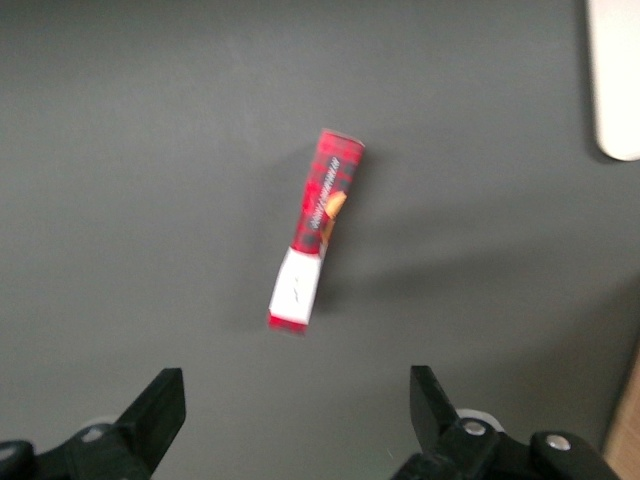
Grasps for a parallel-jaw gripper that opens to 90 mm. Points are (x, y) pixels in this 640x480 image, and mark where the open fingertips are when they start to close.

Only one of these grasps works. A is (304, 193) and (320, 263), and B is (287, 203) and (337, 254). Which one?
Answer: B

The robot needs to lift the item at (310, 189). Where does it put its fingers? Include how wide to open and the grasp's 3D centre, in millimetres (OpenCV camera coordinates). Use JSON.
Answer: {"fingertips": [[287, 227], [336, 242]], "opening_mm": 54, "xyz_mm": [-11, -11, 408]}

